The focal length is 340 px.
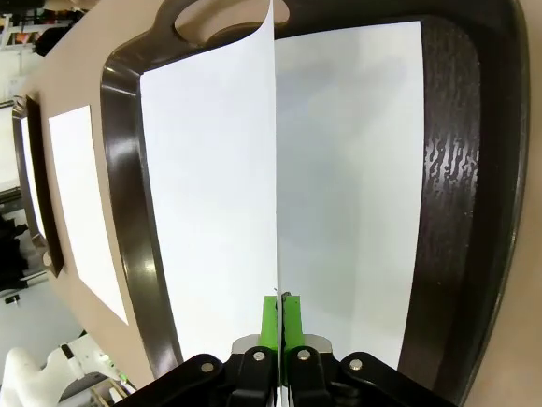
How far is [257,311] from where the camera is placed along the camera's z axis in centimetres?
21.4

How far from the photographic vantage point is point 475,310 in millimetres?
116

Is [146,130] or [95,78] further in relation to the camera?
[95,78]

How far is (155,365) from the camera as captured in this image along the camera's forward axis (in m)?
0.316

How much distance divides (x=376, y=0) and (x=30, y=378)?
1060 mm

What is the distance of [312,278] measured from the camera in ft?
0.578

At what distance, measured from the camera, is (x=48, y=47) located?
220.3 centimetres

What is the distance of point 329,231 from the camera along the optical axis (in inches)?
6.38

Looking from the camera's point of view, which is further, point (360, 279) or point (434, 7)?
point (360, 279)

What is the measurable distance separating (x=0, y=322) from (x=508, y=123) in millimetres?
4987

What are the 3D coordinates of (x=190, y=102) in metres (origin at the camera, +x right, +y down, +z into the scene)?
(-0.053, -0.066, 0.211)

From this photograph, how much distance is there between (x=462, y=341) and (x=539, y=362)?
1.71 inches

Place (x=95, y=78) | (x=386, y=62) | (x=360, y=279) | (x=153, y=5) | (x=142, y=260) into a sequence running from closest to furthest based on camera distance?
(x=386, y=62)
(x=360, y=279)
(x=153, y=5)
(x=142, y=260)
(x=95, y=78)

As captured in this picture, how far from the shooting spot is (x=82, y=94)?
35.4 cm

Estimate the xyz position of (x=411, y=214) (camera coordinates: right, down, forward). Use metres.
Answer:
(0.058, 0.004, 0.132)

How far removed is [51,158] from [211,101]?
47.6 cm

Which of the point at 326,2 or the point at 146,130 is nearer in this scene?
the point at 326,2

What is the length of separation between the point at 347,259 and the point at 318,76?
88mm

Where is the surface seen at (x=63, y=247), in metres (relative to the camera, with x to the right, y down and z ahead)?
(-0.425, 0.086, 0.594)

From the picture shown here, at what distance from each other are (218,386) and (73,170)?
444mm

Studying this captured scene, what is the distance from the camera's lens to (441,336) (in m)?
0.131

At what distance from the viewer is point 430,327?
135 mm

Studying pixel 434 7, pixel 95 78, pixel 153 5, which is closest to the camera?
pixel 434 7
